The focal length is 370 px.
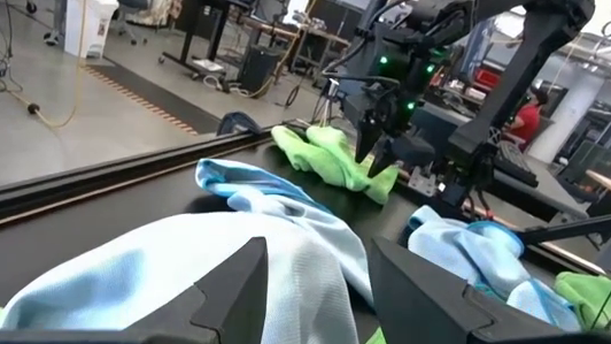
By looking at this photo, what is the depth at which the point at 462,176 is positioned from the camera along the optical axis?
70.9cm

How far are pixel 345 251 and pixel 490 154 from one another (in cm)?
42.7

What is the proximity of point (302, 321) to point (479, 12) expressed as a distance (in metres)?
0.542

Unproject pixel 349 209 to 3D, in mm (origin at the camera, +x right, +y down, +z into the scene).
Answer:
(67, 59, 575)

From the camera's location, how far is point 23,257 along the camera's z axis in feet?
0.874

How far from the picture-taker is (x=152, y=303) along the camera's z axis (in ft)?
0.416

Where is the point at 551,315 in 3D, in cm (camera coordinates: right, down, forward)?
(25.6, 15.0, 39.3)

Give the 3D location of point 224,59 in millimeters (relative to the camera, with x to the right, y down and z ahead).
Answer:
(-1093, -1503, 4992)

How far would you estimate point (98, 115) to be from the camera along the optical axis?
2.541 metres

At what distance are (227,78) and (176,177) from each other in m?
4.311

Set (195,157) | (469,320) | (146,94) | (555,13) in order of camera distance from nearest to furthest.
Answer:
(469,320) < (195,157) < (555,13) < (146,94)

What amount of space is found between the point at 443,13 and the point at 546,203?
700 millimetres

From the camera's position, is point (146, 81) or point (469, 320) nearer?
point (469, 320)

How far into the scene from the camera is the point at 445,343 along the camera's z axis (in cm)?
6.5

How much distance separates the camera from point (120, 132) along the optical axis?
8.017 ft

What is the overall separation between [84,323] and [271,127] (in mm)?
641

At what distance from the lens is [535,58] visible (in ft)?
2.073

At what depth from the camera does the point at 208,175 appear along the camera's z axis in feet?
1.407

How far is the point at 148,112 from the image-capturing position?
292.3 cm

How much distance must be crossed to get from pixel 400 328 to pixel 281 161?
57.6 cm

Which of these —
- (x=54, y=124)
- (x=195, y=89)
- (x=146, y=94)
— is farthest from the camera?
(x=195, y=89)

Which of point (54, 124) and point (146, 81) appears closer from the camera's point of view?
point (54, 124)

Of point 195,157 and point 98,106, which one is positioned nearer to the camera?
point 195,157
